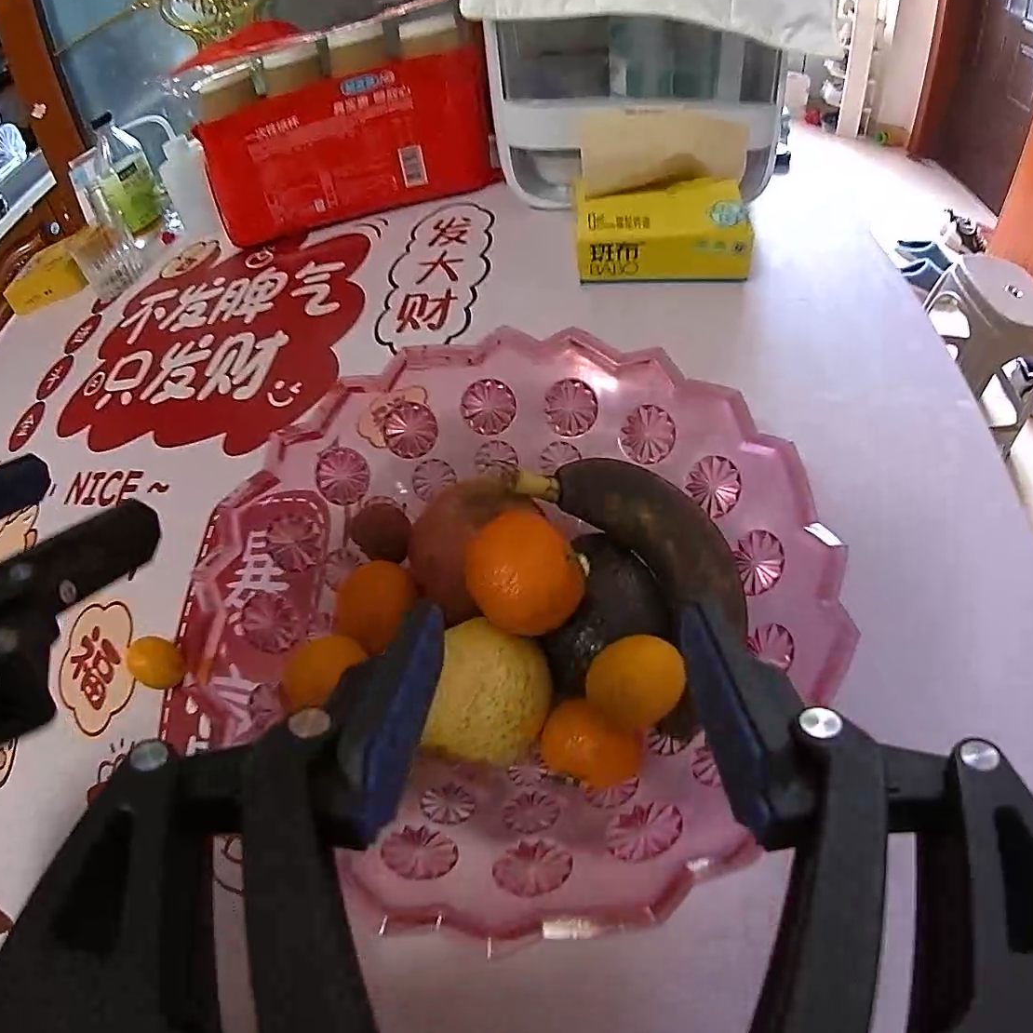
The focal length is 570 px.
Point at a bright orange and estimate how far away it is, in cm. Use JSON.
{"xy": [526, 581], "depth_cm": 19.0}
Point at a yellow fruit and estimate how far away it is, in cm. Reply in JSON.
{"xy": [490, 703], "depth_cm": 18.2}
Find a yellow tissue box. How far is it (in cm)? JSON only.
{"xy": [691, 228], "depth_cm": 38.0}
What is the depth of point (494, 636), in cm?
19.7
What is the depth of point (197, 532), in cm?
30.9
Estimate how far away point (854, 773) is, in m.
0.06
